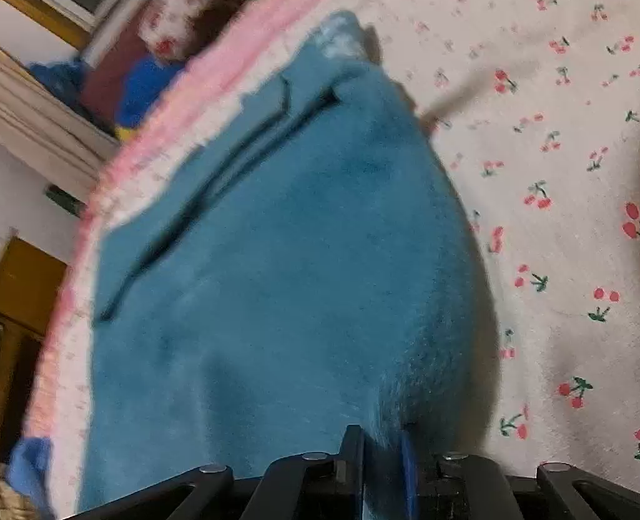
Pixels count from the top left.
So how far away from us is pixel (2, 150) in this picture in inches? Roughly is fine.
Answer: 87in
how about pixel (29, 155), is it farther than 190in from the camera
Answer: No
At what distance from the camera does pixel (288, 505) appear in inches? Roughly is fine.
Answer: 3in
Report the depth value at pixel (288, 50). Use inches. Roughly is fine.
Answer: 23in
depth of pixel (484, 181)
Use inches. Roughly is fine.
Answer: 8in
